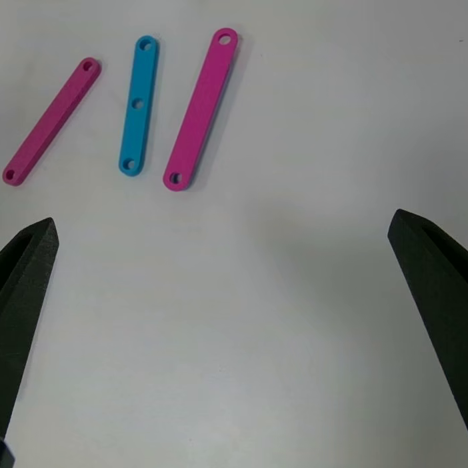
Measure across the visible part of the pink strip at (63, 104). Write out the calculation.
True size ≈ 12.8 cm
Edges: (7, 183), (95, 60)
Size in the image = √((95 - 7)² + (183 - 60)²) = 151 px
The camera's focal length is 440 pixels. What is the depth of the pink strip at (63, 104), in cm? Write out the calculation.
Distance from the camera = focal length × true size / size in the image = 440 × 12.8 / 151 = 37.3 cm
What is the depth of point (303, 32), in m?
0.324
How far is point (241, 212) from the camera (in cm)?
31.2
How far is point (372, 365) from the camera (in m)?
0.269
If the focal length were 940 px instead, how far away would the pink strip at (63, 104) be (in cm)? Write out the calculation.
Distance from the camera = focal length × true size / size in the image = 940 × 12.8 / 151 = 79.7 cm
